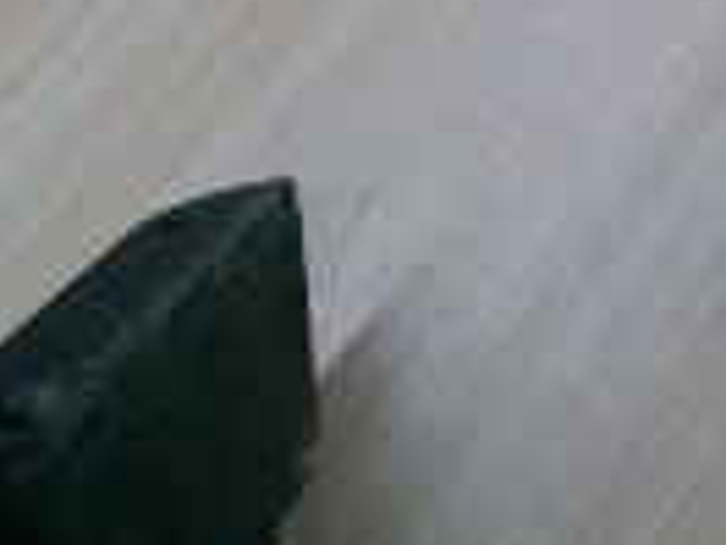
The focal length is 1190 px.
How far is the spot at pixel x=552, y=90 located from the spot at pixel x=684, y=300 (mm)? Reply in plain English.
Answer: The direct distance between the spot at pixel x=552, y=90 and the spot at pixel x=684, y=300 works out to 25 mm.
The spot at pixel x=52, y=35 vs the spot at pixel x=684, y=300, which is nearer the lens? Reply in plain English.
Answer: Between the spot at pixel x=52, y=35 and the spot at pixel x=684, y=300, the lens is nearest to the spot at pixel x=684, y=300.
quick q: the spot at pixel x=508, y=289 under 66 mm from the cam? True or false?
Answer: false
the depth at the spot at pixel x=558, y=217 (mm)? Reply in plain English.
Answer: Relative to the camera, the spot at pixel x=558, y=217 sits at a depth of 110 mm.
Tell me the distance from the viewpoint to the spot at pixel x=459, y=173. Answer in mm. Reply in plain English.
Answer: The camera is separated from the spot at pixel x=459, y=173 by 114 mm.
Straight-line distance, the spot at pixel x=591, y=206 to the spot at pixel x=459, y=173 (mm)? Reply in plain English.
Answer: Measured in 3D, the distance from the spot at pixel x=591, y=206 to the spot at pixel x=459, y=173 is 13 mm.
